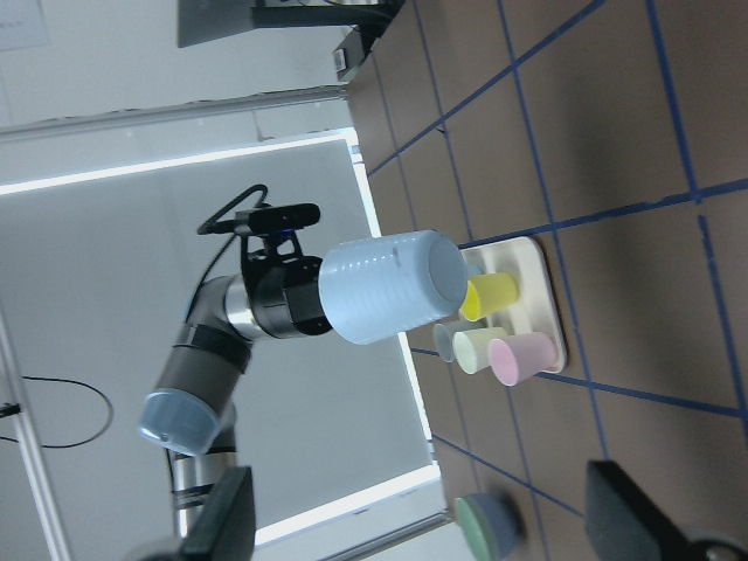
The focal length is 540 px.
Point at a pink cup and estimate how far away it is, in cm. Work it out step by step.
Location: (518, 357)
Edges: (492, 368), (551, 338)
Apparent span = √((551 - 492)² + (368 - 338)²) = 66 px
Physical span ≈ 10.5 cm
Depth = focal length × physical span / apparent span = 540 × 10.5 / 66 = 85.9 cm
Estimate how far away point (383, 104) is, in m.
1.246
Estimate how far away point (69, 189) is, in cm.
224.9
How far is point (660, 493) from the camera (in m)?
0.716
